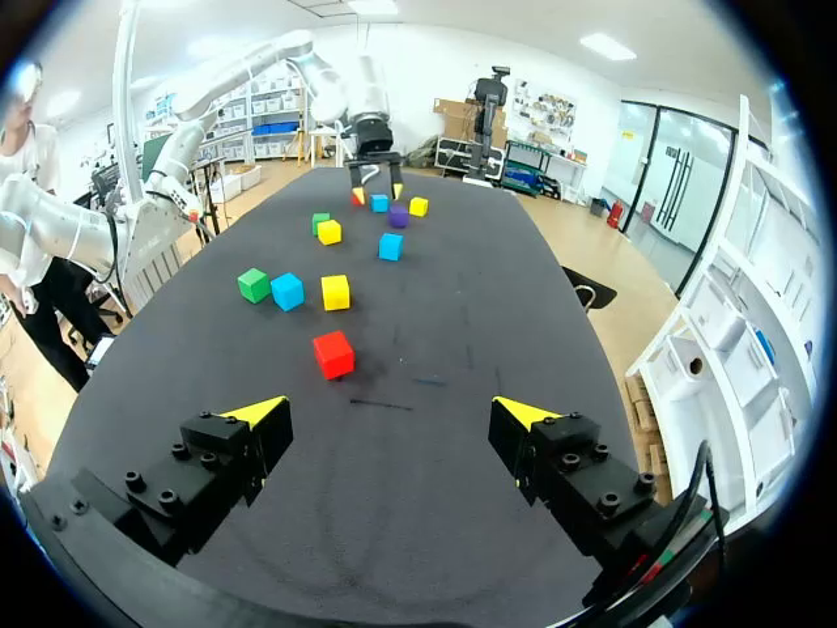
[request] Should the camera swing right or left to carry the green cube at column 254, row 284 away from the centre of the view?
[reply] right
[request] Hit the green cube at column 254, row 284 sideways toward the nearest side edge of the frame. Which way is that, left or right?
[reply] left
